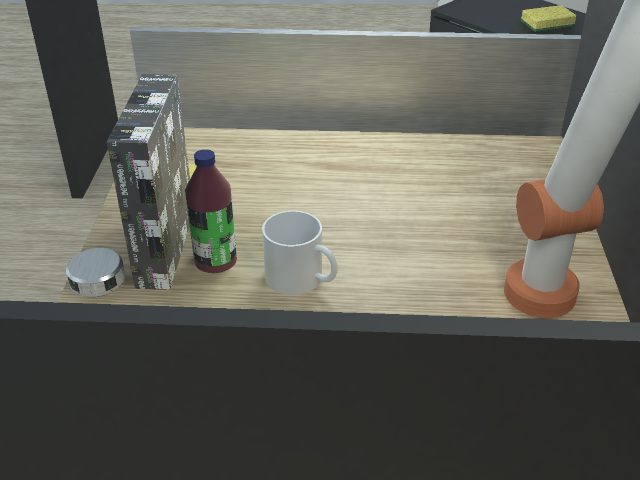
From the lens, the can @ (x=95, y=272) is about 1194 mm away.
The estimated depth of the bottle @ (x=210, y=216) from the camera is 1179 mm.
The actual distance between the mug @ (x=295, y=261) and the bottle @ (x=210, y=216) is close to 144 mm.
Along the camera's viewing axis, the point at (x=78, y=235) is 2388 mm out.
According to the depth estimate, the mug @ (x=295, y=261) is 1165 mm from the camera.
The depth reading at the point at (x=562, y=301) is 1143 mm.
